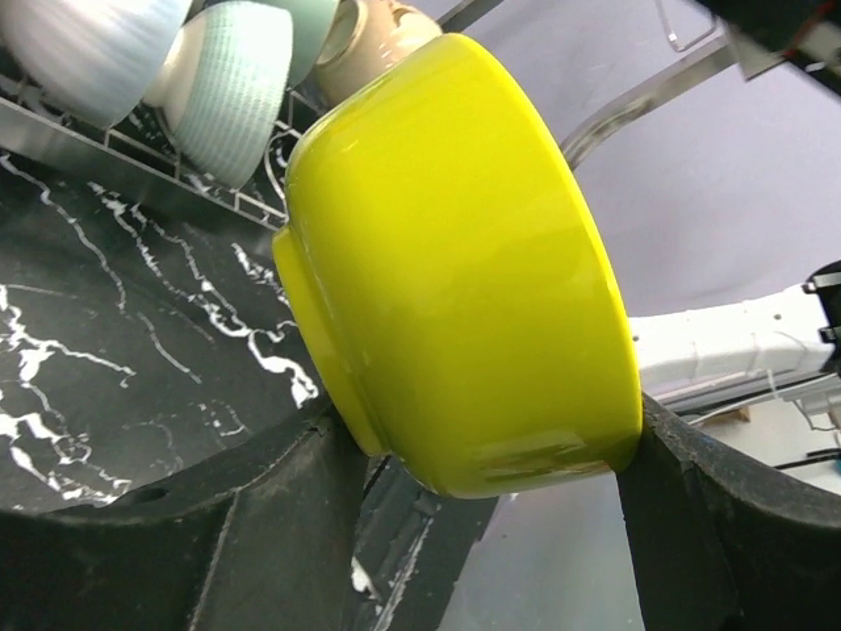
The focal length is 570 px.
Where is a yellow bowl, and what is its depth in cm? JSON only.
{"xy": [447, 276], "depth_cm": 9.4}
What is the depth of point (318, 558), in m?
0.10
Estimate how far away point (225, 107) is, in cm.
30.3
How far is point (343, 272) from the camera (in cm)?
9.8
